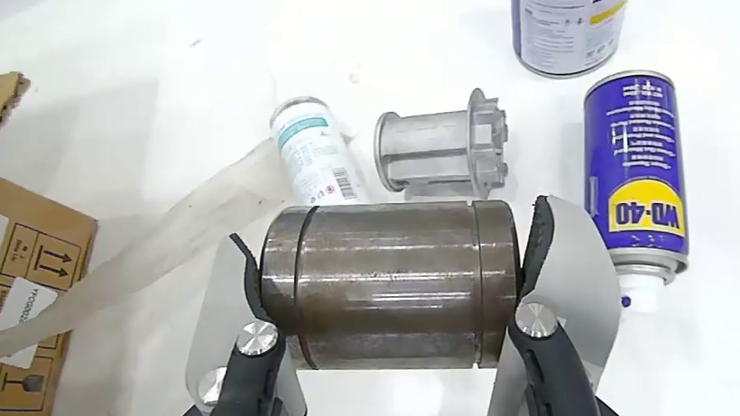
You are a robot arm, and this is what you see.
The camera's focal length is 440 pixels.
Query: Leaving out the nearer of the small blue can near (634, 187) and the metal cylinder near (394, 282) to the camera, is the small blue can near (634, 187) the one left?
Result: Yes
Query: If the small blue can near (634, 187) were moved slightly leftward in the frame, would it get farther from the metal cylinder near (394, 282) in the image?
Result: No
Query: With a depth crop keeping only points farther than some threshold, which of the metal cylinder near (394, 282) or the spray can near (322, 171) could be kept while the other is removed?
Result: The spray can
Query: If the spray can near (322, 171) and the small blue can near (634, 187) traded places, would the small blue can near (634, 187) then be on the left or right of the spray can near (322, 171) in the photo?
Result: Left
